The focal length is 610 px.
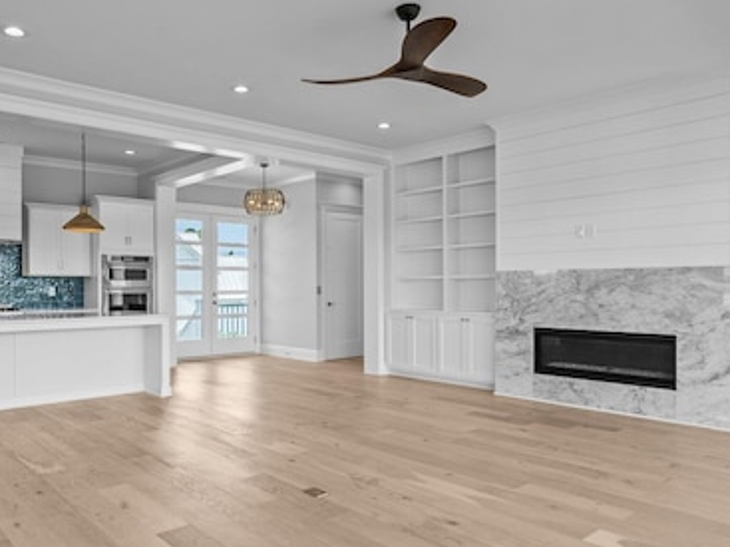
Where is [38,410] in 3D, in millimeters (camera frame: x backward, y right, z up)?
(-5075, -2878, -1209)

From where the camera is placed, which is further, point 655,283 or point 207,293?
point 207,293

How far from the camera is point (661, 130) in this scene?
5.30 metres

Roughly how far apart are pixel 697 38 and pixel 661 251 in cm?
170

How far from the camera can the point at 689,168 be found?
5164 millimetres

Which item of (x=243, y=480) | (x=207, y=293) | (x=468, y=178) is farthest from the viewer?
(x=207, y=293)

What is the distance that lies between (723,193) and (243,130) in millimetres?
4155

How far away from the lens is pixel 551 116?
232 inches

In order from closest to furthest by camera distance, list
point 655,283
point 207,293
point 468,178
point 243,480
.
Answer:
1. point 243,480
2. point 655,283
3. point 468,178
4. point 207,293

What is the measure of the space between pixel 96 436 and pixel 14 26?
2831 millimetres

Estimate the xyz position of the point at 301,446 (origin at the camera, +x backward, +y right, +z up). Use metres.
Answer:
(-4.17, -0.45, -1.19)

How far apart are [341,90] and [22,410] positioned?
3.92m

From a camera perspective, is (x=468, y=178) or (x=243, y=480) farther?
(x=468, y=178)

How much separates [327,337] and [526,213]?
4.01 meters

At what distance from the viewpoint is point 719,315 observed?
5037mm

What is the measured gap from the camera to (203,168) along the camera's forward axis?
286 inches

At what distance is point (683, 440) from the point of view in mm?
4655

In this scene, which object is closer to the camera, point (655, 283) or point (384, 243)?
point (655, 283)

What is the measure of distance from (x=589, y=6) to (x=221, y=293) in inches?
274

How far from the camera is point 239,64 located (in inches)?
176

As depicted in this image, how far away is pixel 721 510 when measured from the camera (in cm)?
324

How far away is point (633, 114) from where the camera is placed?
544cm

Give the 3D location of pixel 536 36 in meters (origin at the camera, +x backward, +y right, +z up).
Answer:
(-4.21, 1.10, 1.56)
